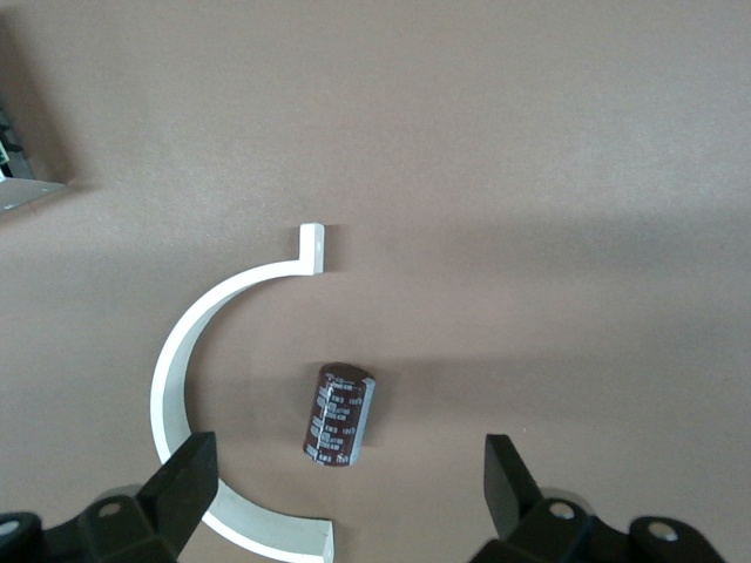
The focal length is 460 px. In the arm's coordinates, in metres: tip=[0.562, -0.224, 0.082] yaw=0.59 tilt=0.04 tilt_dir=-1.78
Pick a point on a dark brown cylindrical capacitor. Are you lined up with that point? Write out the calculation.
Dark brown cylindrical capacitor: at (340, 409)
Where the gripper would land: (362, 396)
Offset right in the picture ≈ -0.010 m
Offset up in the picture ≈ -0.006 m
Picture right, in the arm's axes = (cos(yaw), sin(yaw)) = (cos(0.59), sin(0.59)) = (0.831, 0.556)
Picture up, in the arm's axes = (-sin(yaw), cos(yaw)) = (-0.556, 0.831)
Move = offset right * picture right + offset up * picture up = -0.010 * (0.831, 0.556) + (-0.006) * (-0.556, 0.831) = (-0.005, -0.011) m
New position = tip + move = (0.562, -0.224) + (-0.005, -0.011) = (0.557, -0.235) m
Length of the move = sqrt((-0.005)^2 + (-0.011)^2) = 0.012 m
Lined up (within 0.02 m)? 0.012 < 0.02, so yes
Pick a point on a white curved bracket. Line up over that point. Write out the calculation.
White curved bracket: at (272, 534)
Where the gripper would land: (362, 396)
Offset right in the picture ≈ -0.052 m
Offset up in the picture ≈ -0.085 m
Picture right, in the arm's axes = (cos(yaw), sin(yaw)) = (cos(0.59), sin(0.59)) = (0.831, 0.556)
Picture up, in the arm's axes = (-sin(yaw), cos(yaw)) = (-0.556, 0.831)
Move = offset right * picture right + offset up * picture up = -0.052 * (0.831, 0.556) + (-0.085) * (-0.556, 0.831) = (0.004, -0.100) m
New position = tip + move = (0.562, -0.224) + (0.004, -0.100) = (0.566, -0.324) m
Length of the move = sqrt(0.004^2 + (-0.100)^2) = 0.100 m
Lined up before moving (within 0.02 m)? 0.100 >= 0.02, so no
